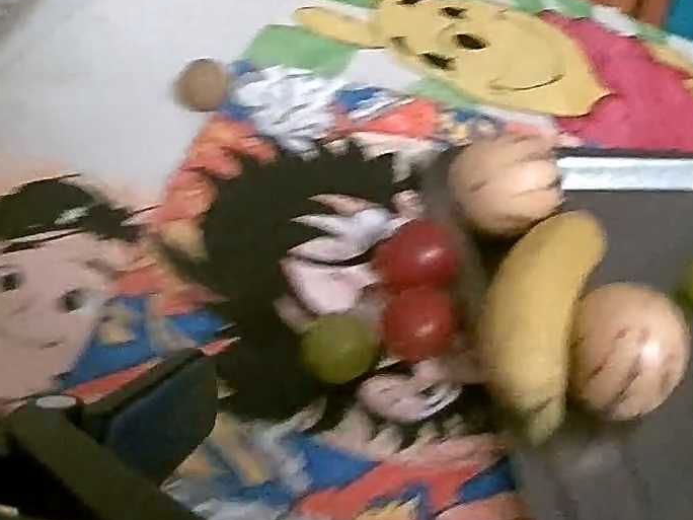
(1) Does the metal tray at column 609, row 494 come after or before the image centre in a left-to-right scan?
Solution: after
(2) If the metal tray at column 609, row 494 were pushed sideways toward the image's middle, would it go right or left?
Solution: left
